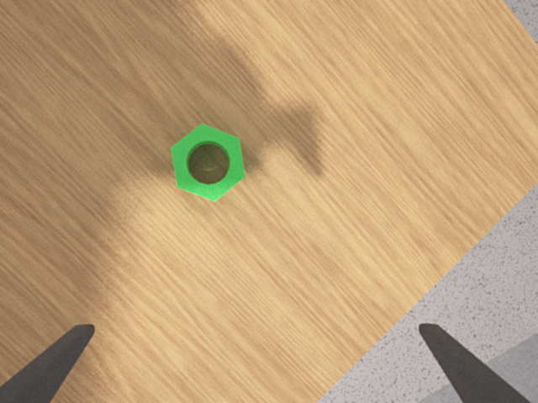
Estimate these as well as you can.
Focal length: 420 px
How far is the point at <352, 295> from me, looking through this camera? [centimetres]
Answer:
It's 27.2 centimeters away.
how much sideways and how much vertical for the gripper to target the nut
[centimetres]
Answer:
2.8 centimeters left and 5.4 centimeters up in the gripper frame.
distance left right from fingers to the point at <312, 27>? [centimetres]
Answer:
Just about 3.4 centimeters right.
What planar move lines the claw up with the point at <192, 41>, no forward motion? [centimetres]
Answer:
Shift it 3.9 centimeters left and 11.0 centimeters up.
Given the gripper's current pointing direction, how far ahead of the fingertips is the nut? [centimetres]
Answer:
It's 11.4 centimeters.
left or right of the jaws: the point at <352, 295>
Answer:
I'm going with right.
